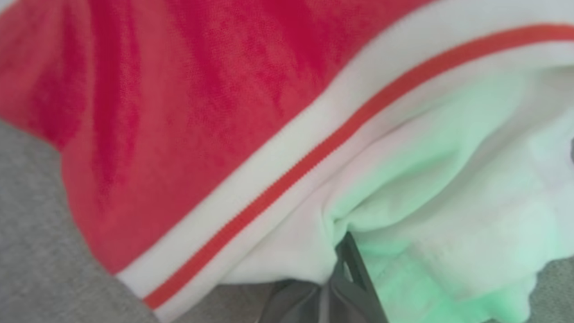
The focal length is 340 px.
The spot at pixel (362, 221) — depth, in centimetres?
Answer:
8.2 centimetres
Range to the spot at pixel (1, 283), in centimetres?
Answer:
9.2 centimetres
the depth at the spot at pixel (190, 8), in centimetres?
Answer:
7.9 centimetres
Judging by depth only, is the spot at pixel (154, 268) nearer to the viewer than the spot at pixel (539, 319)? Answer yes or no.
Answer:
Yes
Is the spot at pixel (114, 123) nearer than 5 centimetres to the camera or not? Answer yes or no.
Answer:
No
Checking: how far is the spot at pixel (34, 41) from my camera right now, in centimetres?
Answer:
8.0 centimetres
